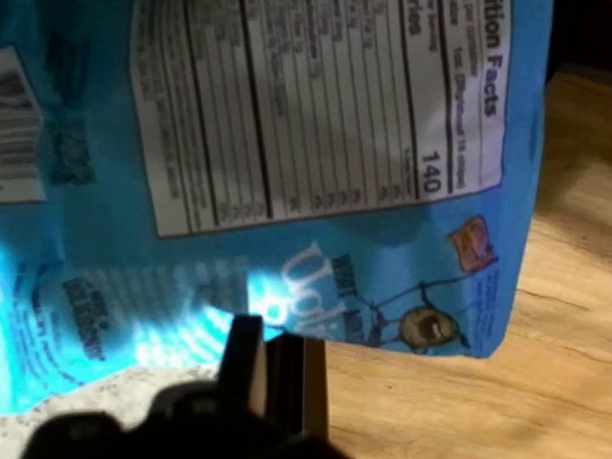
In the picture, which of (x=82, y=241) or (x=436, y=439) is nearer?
(x=82, y=241)

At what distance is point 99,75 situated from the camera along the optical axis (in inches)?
7.18

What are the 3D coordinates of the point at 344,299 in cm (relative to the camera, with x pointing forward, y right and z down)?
(19.0, 1.1, 2.0)

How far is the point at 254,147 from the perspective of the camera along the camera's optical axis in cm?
18.0

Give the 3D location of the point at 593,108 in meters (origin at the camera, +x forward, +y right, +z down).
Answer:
(1.079, 0.459, -0.193)

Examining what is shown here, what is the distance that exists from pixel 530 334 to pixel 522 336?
0.01 m

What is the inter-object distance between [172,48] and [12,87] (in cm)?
4.8

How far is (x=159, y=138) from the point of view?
7.09 inches

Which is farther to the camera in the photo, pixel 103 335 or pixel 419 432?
pixel 419 432

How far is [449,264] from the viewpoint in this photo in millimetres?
192

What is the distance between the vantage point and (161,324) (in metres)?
0.19

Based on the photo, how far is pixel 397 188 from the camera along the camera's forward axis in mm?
183

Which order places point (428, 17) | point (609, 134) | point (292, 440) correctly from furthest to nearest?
point (609, 134)
point (428, 17)
point (292, 440)

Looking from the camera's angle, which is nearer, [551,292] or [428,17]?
[428,17]

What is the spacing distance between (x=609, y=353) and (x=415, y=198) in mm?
1193

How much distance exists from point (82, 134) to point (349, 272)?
82mm

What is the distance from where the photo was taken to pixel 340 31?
0.572 ft

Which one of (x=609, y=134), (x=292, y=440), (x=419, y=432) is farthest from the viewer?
(x=419, y=432)

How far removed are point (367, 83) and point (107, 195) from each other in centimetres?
7.6

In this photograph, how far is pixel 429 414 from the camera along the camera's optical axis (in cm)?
127.7

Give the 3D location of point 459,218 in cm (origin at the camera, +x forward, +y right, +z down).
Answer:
(18.9, 4.3, -0.3)

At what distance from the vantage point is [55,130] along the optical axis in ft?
0.61

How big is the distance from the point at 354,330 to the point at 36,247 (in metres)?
0.09
